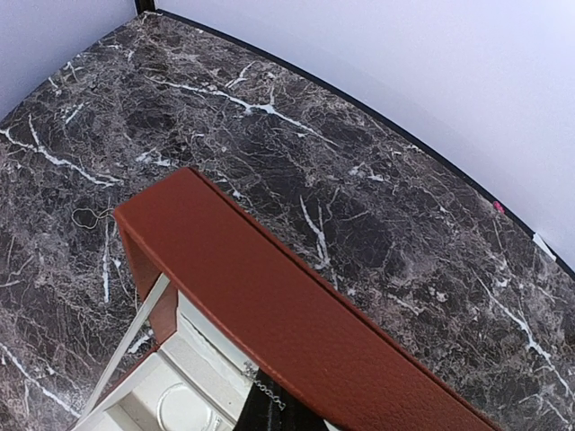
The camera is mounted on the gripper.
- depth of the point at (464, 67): 29 centimeters
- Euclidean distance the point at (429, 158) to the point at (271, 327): 39 centimeters
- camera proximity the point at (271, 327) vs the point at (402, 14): the point at (271, 327)
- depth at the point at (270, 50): 45 centimeters
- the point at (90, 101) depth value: 36 centimeters
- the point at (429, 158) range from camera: 38 centimeters
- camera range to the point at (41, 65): 39 centimeters
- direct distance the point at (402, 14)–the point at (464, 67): 10 centimeters
